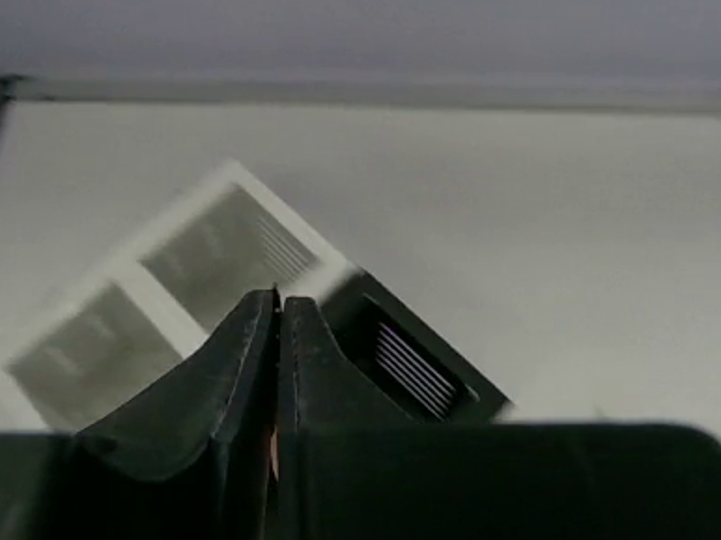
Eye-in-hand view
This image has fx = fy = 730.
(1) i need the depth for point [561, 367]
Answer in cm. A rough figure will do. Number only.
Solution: 52
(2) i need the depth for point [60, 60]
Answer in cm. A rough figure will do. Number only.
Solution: 63
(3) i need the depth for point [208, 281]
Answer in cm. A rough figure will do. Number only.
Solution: 47
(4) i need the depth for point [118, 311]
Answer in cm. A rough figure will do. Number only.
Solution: 43
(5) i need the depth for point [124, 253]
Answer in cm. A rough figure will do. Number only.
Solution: 41
